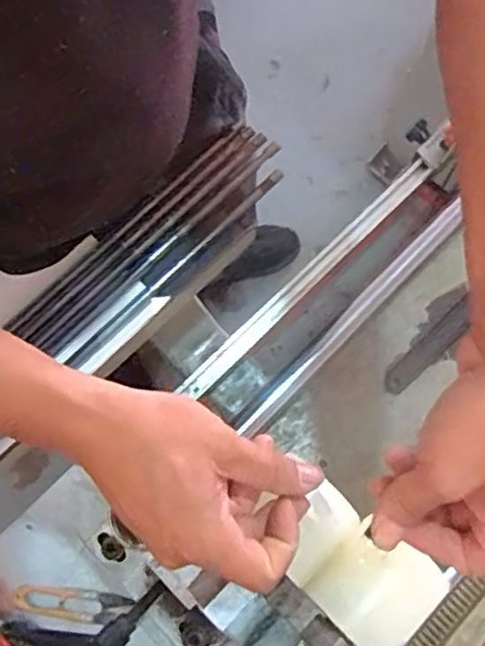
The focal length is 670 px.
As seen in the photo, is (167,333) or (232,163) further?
(167,333)

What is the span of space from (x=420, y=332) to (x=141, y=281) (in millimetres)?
313

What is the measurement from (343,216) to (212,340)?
879 millimetres

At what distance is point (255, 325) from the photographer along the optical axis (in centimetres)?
74.4

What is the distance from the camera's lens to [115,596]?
56.8 centimetres

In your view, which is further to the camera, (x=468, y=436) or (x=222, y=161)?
(x=222, y=161)

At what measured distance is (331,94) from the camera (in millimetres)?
1675

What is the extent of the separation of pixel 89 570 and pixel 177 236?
313mm

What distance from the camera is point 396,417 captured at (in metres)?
0.710

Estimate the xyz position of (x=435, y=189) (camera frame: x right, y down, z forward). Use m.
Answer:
(0.397, -0.276, 1.377)

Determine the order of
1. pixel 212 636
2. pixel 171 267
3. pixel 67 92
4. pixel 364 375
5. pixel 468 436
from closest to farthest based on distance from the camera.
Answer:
1. pixel 468 436
2. pixel 67 92
3. pixel 212 636
4. pixel 171 267
5. pixel 364 375

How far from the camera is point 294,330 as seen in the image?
1421mm

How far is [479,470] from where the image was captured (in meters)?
0.324

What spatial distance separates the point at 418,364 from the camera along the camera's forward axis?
730 millimetres

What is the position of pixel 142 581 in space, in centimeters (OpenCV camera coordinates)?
(-8.4, 21.9, 57.2)

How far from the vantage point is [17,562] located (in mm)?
576

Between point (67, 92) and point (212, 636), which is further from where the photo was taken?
point (212, 636)

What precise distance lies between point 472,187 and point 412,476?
150 millimetres

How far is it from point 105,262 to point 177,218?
0.086 m

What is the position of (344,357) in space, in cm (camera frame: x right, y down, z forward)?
(11.2, 3.8, 73.3)

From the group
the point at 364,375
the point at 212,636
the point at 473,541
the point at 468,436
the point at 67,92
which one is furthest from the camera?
the point at 364,375

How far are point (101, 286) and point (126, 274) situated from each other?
0.026 m

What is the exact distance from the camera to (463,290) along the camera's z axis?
73.9 cm
